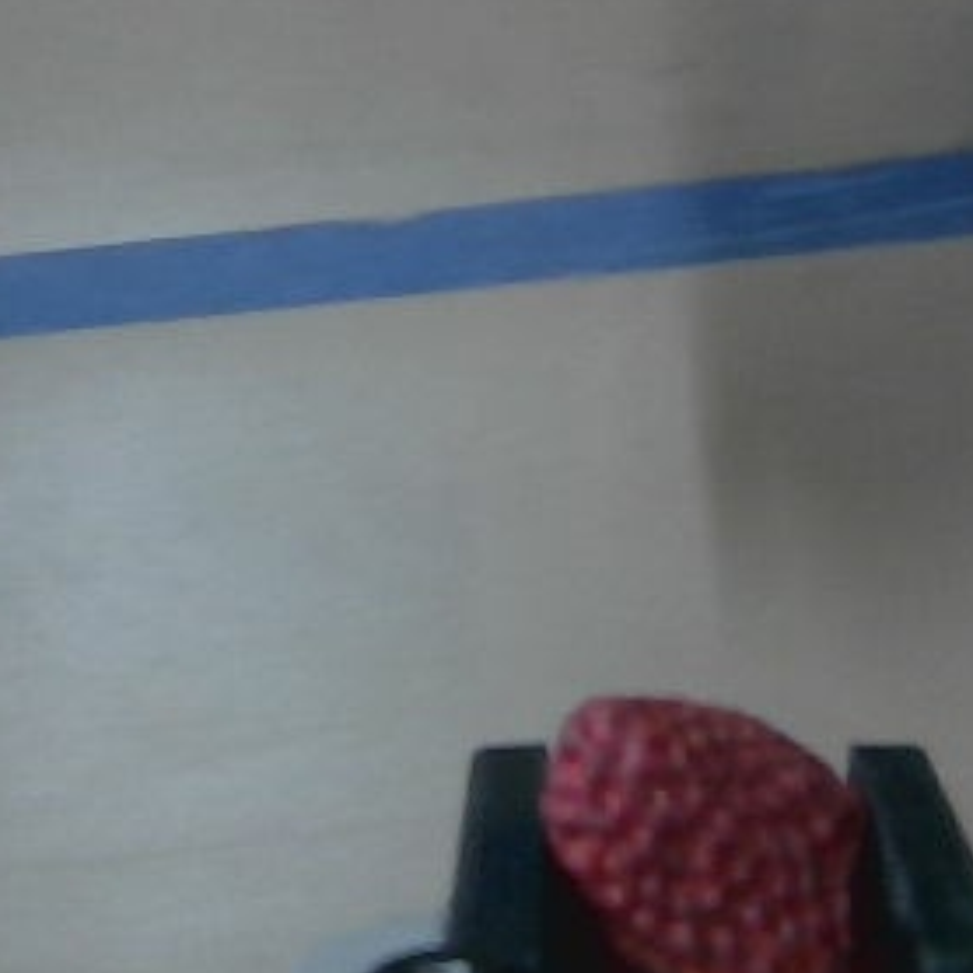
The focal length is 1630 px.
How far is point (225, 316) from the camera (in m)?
0.202
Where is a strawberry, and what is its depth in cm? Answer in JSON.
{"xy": [705, 834], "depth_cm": 12.9}
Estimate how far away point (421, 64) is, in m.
0.194
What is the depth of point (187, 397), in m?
0.204
